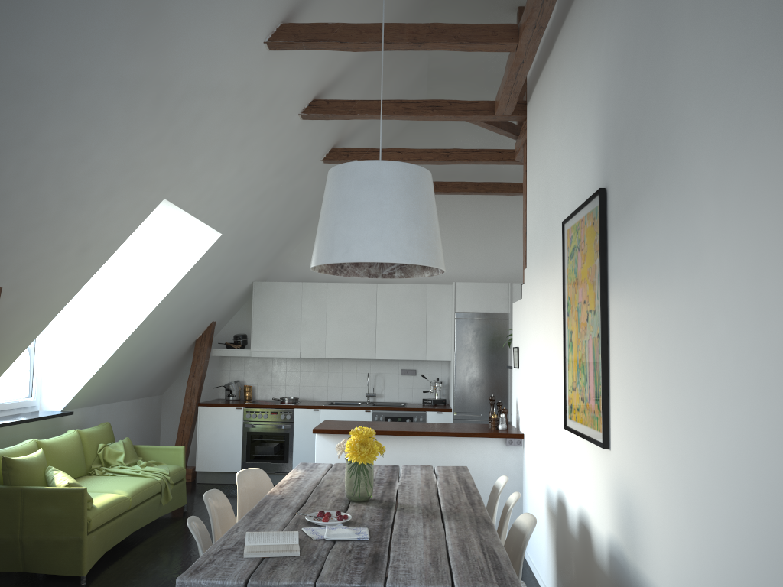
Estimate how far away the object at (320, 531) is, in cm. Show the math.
Endpoints: (301, 529), (344, 526)
Physical size ≈ 17.5 cm
Apparent size = sqrt((344 - 301)^2 + (529 - 526)^2) = 43 px
Focal length ≈ 680 px
Distance from the camera = focal length * physical size / apparent size = 680 * 17.5 / 43 = 276.7 cm
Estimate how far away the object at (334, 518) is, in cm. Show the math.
Endpoints: (316, 516), (349, 519)
Physical size ≈ 14.6 cm
Apparent size = sqrt((349 - 316)^2 + (519 - 516)^2) = 33 px
Distance from the camera = focal length * physical size / apparent size = 680 * 14.6 / 33 = 300.8 cm
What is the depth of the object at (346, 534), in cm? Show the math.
Endpoints: (324, 532), (369, 533)
Physical size ≈ 18.4 cm
Apparent size = sqrt((369 - 324)^2 + (533 - 532)^2) = 45 px
Distance from the camera = focal length * physical size / apparent size = 680 * 18.4 / 45 = 278.0 cm
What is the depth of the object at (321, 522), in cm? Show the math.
Endpoints: (305, 519), (351, 516)
Physical size ≈ 20.3 cm
Apparent size = sqrt((351 - 305)^2 + (519 - 516)^2) = 46 px
Distance from the camera = focal length * physical size / apparent size = 680 * 20.3 / 46 = 300.1 cm
